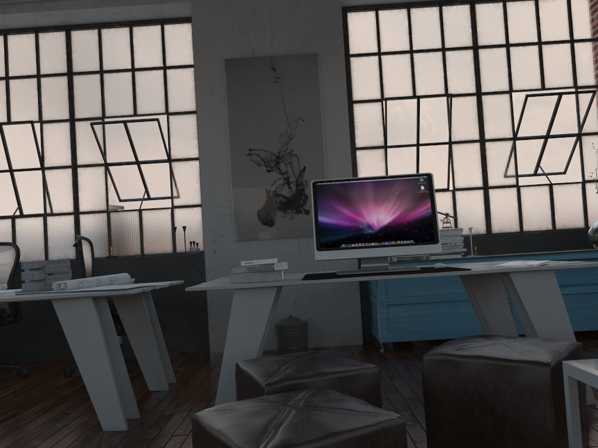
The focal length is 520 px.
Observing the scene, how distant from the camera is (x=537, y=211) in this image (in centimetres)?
489

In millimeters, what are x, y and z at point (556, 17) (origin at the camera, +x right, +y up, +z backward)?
(2466, 2118, -4950)

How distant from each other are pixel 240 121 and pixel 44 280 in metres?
2.23

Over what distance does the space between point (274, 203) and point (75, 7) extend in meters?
2.55

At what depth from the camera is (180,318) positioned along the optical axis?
4.75 meters

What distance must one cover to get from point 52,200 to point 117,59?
58.9 inches

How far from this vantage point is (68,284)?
9.42 feet

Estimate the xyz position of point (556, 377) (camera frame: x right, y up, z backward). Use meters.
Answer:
(0.85, -0.46, -1.72)

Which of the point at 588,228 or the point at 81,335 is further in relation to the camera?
the point at 588,228

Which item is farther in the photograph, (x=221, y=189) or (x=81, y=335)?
(x=221, y=189)

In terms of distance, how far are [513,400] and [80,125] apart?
4.59m

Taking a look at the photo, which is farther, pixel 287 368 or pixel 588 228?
pixel 588 228

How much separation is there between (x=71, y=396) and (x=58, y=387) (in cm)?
35

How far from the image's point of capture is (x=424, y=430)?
2336mm

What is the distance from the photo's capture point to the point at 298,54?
15.2 feet

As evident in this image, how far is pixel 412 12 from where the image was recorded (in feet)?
16.3

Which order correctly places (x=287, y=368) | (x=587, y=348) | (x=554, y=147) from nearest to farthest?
(x=287, y=368), (x=587, y=348), (x=554, y=147)

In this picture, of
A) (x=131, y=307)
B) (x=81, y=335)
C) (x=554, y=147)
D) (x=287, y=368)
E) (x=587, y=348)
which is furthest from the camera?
(x=554, y=147)

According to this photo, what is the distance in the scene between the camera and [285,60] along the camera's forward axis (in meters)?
4.63

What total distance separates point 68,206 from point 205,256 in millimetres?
1501

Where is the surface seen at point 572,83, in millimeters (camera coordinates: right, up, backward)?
(2600, 1480, -4929)

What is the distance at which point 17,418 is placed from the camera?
291 centimetres

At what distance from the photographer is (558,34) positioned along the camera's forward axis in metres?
4.95
